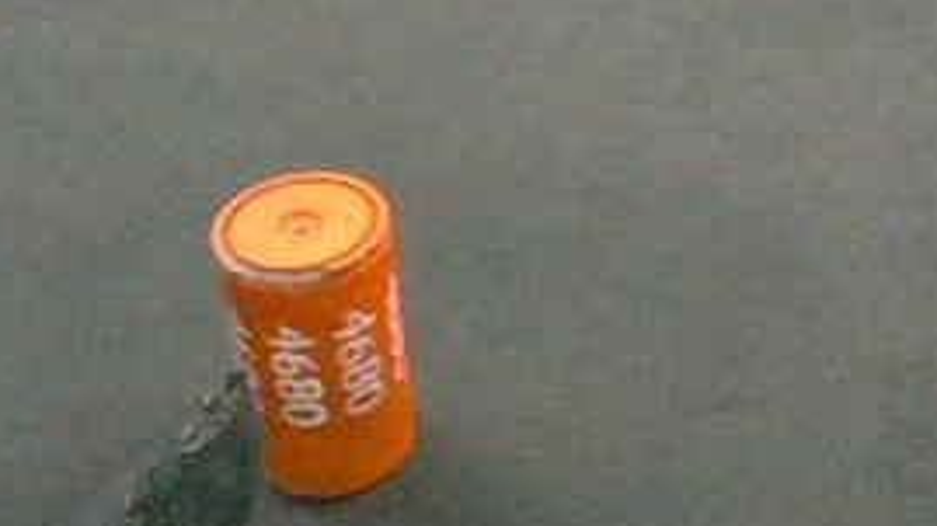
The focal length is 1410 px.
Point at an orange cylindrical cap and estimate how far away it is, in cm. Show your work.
Location: (304, 242)
Opposite edges: (294, 177), (336, 495)
Span in pixels = √((336 − 294)² + (495 − 177)²) = 321 px
Physical span ≈ 8.8 cm
Depth = focal length × physical span ÷ span in pixels = 1410 × 8.8 ÷ 321 = 38.7 cm
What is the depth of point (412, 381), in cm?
42.8
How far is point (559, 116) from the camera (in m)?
0.57
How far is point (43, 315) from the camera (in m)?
0.45
